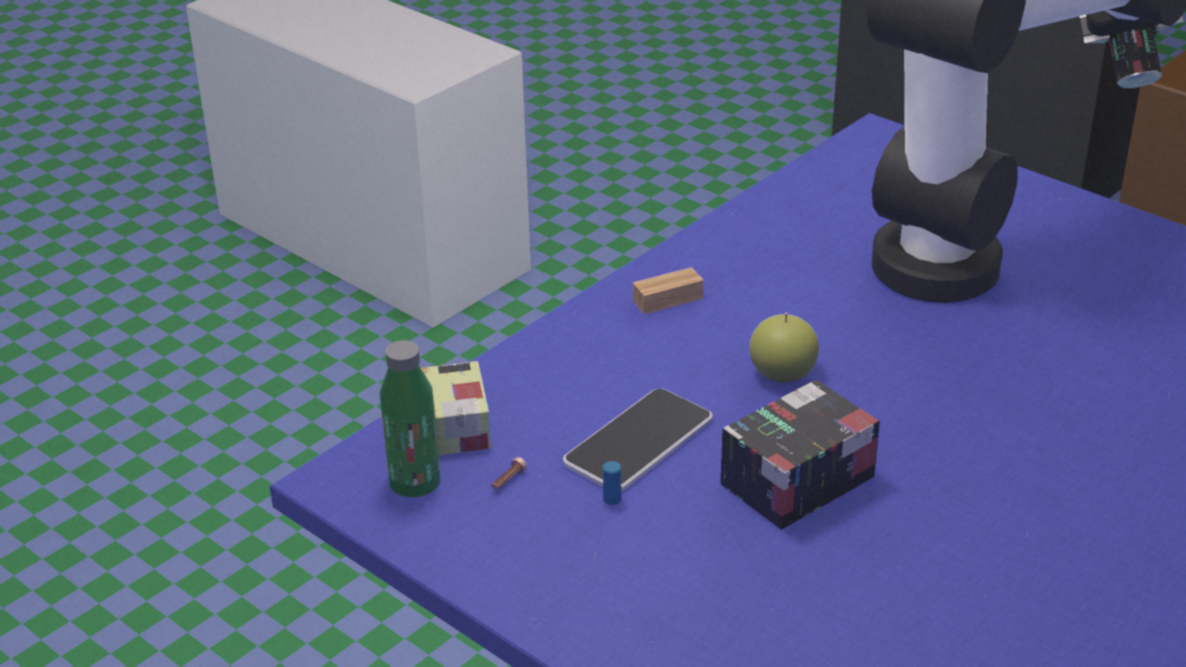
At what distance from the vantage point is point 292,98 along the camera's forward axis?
324.0 cm

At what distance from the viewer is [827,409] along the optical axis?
1577 millimetres

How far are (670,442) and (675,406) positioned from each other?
0.058 meters

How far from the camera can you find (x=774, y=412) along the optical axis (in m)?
1.574

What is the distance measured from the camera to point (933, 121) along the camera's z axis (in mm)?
1733

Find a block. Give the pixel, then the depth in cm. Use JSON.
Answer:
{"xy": [667, 290], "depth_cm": 182.8}

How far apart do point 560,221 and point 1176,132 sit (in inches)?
49.12

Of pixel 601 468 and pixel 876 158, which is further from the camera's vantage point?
pixel 876 158

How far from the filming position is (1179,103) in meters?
2.964

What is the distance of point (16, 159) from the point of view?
3.842 metres

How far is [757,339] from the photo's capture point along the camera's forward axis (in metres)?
1.702

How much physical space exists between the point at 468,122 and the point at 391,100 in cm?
15.8

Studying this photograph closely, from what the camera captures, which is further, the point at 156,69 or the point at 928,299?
the point at 156,69

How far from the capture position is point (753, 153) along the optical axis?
3.813m

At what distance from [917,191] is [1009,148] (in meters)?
1.849

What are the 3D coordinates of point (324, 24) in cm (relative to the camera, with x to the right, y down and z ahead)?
(-51.3, -59.1, 325.9)

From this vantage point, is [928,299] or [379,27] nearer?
[928,299]

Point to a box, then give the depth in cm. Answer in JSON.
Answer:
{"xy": [799, 453], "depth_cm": 152.4}

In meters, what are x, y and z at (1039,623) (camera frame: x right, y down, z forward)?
(0.377, 0.245, 1.439)
